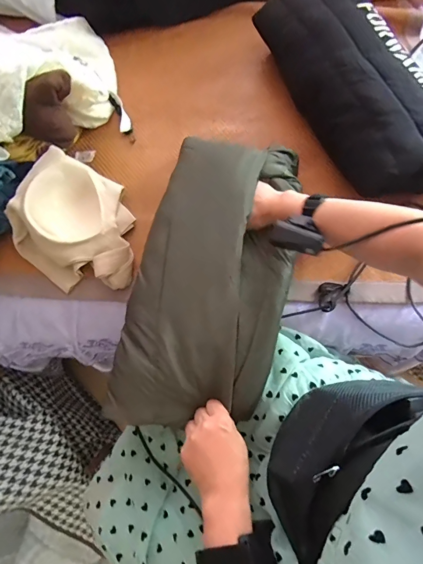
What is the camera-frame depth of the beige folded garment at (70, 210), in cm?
60.5
